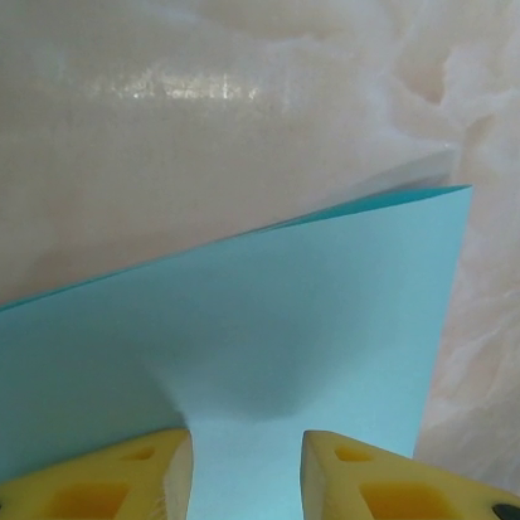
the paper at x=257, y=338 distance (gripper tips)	2.3 cm
